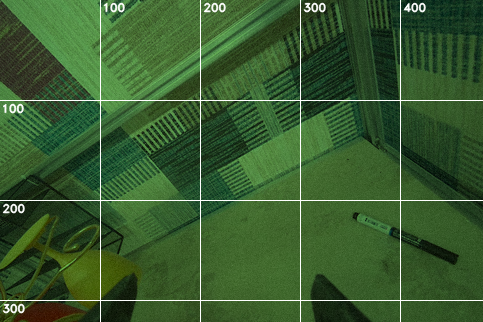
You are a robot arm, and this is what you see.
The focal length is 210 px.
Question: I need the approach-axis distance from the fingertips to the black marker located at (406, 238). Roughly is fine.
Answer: 20 centimeters

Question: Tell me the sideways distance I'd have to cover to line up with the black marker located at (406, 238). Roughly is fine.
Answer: right: 31 centimeters

